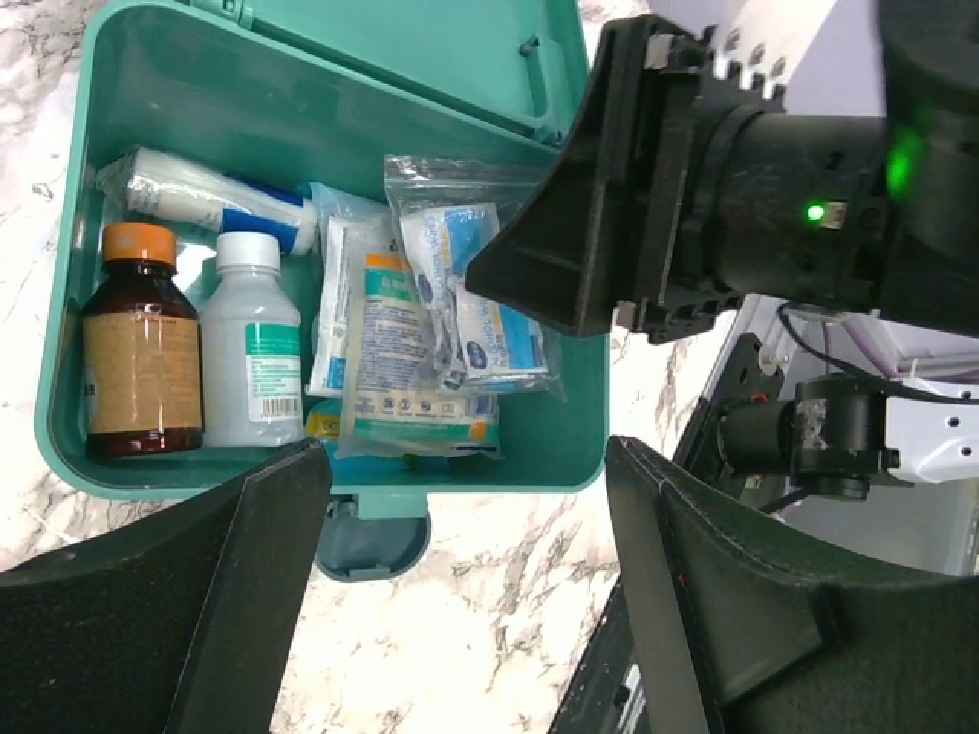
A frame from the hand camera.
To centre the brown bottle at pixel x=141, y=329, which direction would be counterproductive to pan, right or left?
right
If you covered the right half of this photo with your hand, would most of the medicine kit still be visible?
yes
